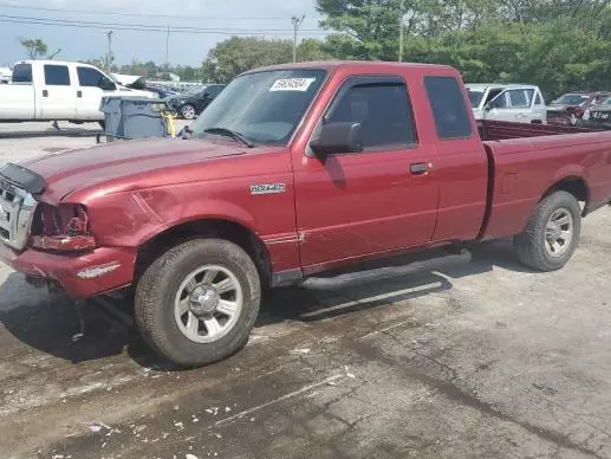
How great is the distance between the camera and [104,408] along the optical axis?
3.72 metres

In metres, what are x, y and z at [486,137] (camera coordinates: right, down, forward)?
(2.04, -1.03, 7.54)

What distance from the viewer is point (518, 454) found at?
133 inches

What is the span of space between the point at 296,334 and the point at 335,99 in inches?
67.2

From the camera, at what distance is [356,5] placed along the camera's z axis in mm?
54083

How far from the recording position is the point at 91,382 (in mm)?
4030

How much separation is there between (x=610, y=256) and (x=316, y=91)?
4.34 meters

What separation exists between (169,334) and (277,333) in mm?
1055

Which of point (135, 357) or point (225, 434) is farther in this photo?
point (135, 357)

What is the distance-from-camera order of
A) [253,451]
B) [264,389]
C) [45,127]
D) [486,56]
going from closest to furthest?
[253,451]
[264,389]
[45,127]
[486,56]

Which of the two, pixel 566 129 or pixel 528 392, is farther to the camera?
pixel 566 129

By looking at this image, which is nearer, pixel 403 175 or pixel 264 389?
pixel 264 389

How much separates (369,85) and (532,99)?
13.3m

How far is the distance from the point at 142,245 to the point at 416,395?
1.85 metres

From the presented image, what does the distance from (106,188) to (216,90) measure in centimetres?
2676

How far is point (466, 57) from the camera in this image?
44033 millimetres

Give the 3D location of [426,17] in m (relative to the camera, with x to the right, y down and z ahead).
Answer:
(10.63, -18.73, 58.83)

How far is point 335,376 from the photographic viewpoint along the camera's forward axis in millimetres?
4179

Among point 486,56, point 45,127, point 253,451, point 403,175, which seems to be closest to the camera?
point 253,451

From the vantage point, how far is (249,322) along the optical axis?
172 inches

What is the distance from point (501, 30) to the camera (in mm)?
45036

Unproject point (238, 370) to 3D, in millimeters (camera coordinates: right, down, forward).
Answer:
(-429, 899, 4238)

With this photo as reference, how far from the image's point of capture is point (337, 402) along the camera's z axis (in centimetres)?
385
